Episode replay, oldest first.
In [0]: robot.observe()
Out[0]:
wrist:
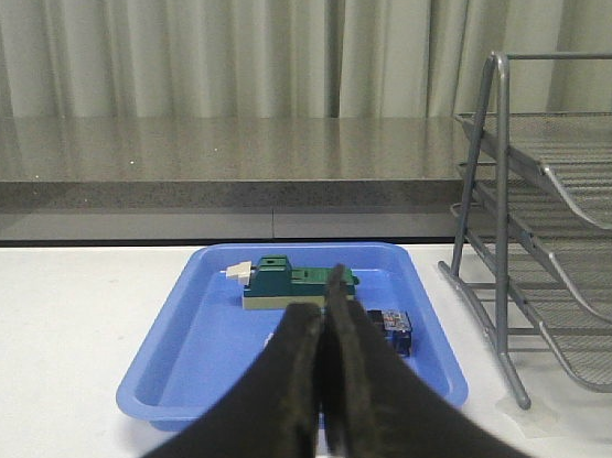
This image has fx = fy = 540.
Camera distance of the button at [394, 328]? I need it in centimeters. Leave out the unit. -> 48.7
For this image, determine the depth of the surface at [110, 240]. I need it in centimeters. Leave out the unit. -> 77.8
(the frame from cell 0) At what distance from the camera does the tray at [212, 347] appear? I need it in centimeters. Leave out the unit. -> 51.4
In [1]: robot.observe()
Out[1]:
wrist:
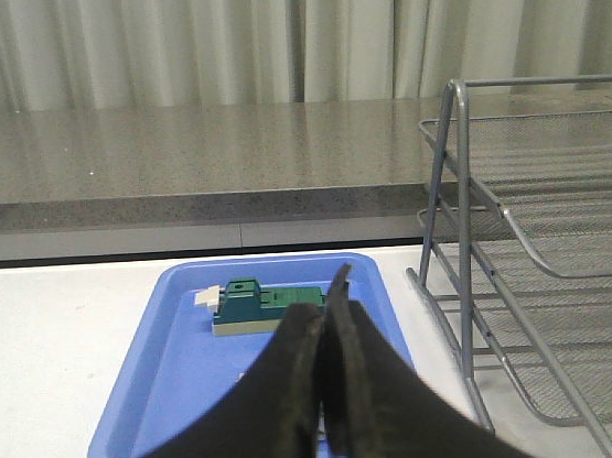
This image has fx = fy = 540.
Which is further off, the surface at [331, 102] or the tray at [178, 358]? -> surface at [331, 102]
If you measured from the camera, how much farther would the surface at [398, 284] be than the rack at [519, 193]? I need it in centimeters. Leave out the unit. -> 13.6
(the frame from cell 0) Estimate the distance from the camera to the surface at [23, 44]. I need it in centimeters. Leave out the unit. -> 124.3
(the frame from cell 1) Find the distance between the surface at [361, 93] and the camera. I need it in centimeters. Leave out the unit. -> 125.1
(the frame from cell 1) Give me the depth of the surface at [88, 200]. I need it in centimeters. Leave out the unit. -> 72.7
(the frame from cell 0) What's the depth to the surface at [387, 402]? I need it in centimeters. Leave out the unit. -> 7.7
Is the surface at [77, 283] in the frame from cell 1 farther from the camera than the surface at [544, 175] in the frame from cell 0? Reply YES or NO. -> YES.
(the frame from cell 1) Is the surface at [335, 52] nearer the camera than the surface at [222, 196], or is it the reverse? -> surface at [222, 196]
